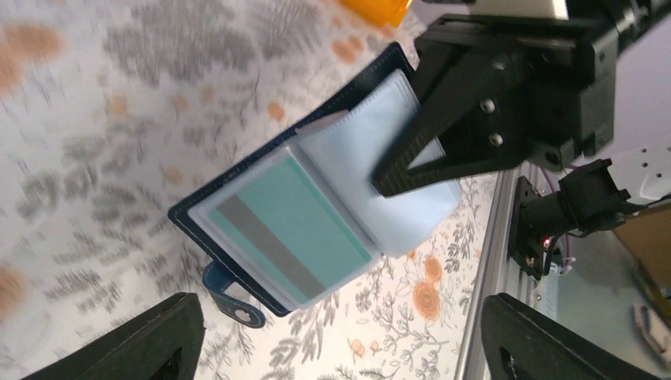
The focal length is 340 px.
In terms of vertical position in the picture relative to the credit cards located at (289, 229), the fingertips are further down.
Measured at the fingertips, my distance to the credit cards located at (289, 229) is 10 cm.
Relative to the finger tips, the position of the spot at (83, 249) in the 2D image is higher.
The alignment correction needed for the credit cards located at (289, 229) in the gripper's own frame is 3 cm to the left and 3 cm down.
